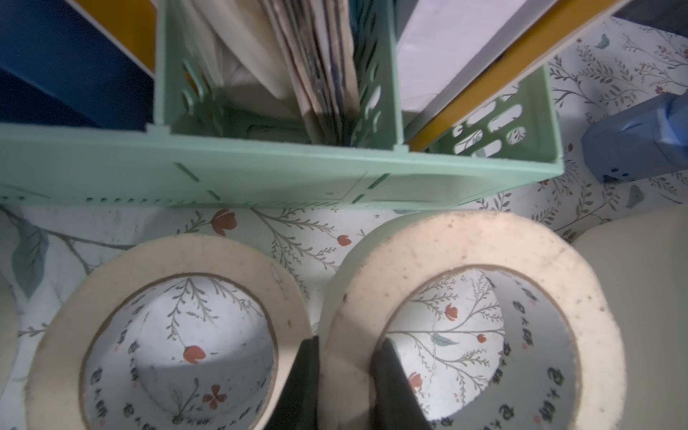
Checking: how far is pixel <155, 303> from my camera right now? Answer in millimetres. 139 millimeters.
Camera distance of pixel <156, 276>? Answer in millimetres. 112 millimeters.
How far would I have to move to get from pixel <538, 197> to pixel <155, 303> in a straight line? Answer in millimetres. 302 millimeters.
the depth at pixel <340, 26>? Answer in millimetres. 80 millimeters.
